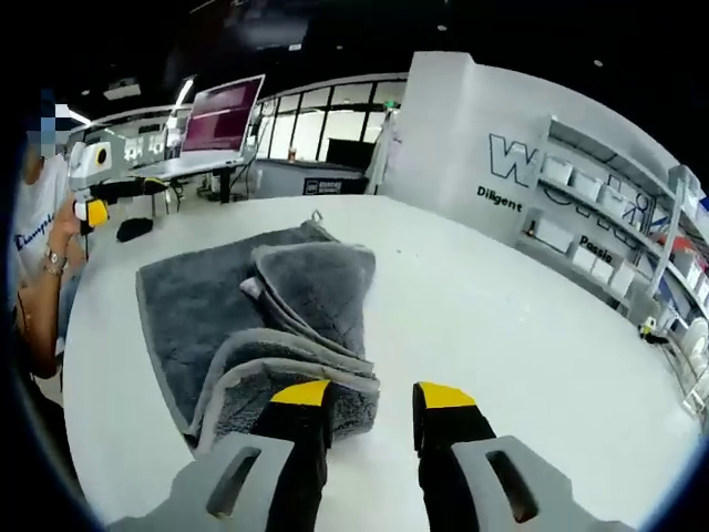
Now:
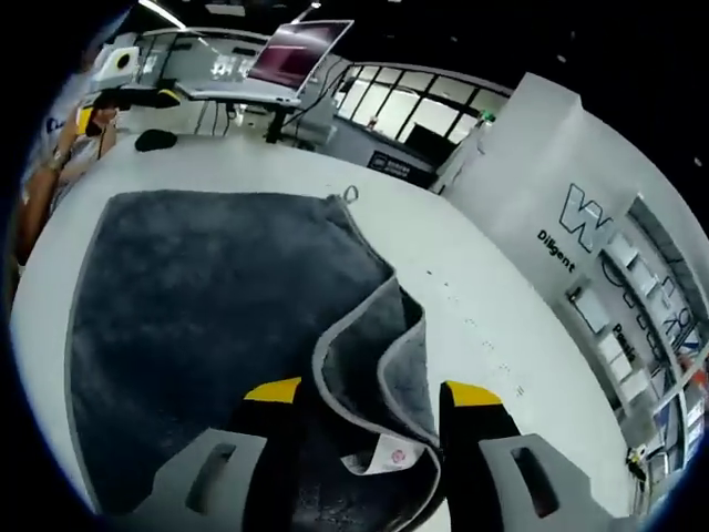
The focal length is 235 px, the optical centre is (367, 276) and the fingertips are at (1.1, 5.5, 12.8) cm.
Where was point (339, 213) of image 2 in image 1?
[316, 232]
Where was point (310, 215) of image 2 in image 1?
[299, 240]
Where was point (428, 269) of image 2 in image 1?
[397, 249]
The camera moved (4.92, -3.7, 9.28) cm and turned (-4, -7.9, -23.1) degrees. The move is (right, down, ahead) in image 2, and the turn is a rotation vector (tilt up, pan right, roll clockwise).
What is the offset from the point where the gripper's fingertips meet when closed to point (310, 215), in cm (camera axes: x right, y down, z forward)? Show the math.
Same point in image 1: (299, 240)
Lens distortion: small
Corrected for the turn = (299, 240) rotated by (4, 7.9, 23.1) degrees = (354, 207)
Disparity in x = 354 - 310 = 44 px
Pixels from centre = 354 - 367 = -13 px
Depth = (focal length · move right - pixels from centre · move ahead) / disparity = (235 · 4.92 - (-13) · 9.28) / 44 = (1156.2 - (-120.64)) / 44 = 1276.84 / 44 = 29.0 cm
Right of the camera ≈ -7.3 cm
Down from the camera ≈ -7.9 cm
Offset = (right, down, depth) - fingertips = (-7.3, -7.9, 29.0) - (1.1, 5.5, 12.8) = (-8.4, -13.4, 16.2) cm
Would closing now pinch that exact spot? no
